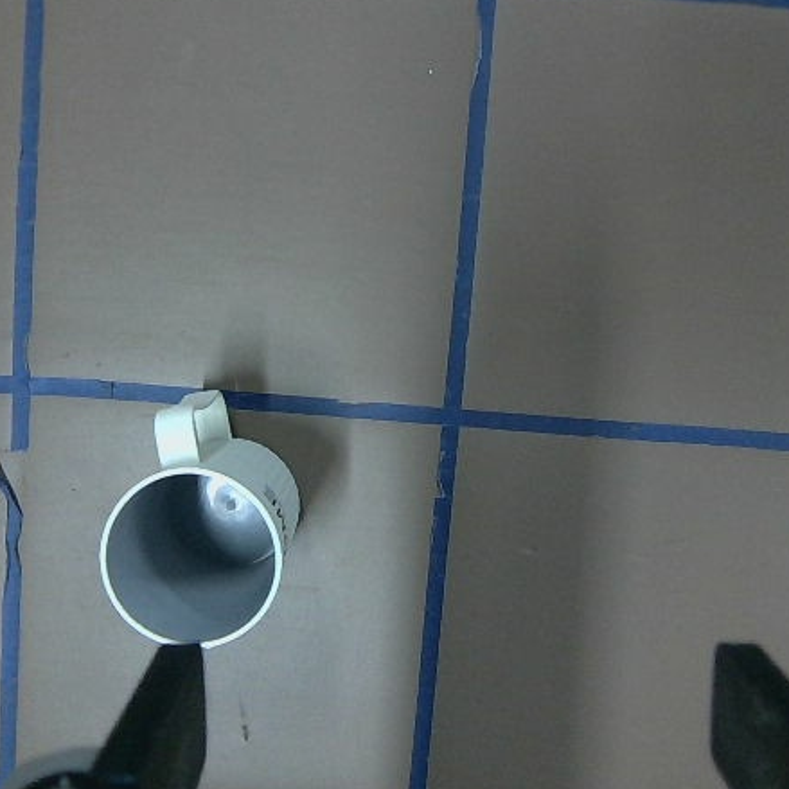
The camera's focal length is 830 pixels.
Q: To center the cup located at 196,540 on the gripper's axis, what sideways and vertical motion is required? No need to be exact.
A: The in-plane displacement from the gripper axis to the cup located at 196,540 amounts to 5 inches to the left and 3 inches down.
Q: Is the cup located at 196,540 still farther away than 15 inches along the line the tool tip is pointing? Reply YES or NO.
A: NO.
